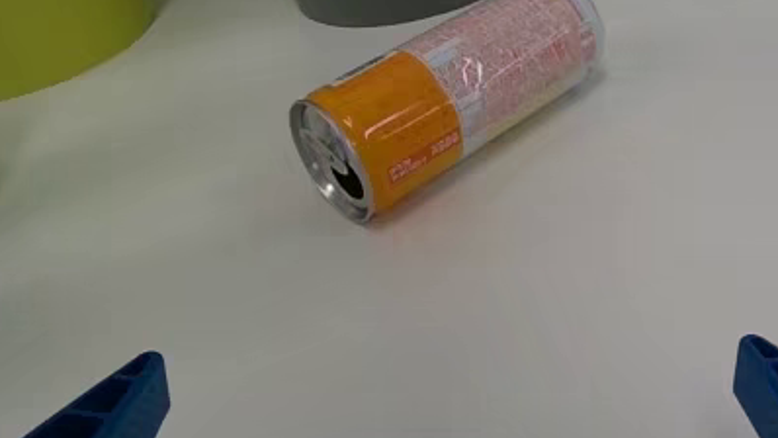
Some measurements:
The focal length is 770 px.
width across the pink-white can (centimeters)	5
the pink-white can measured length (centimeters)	14
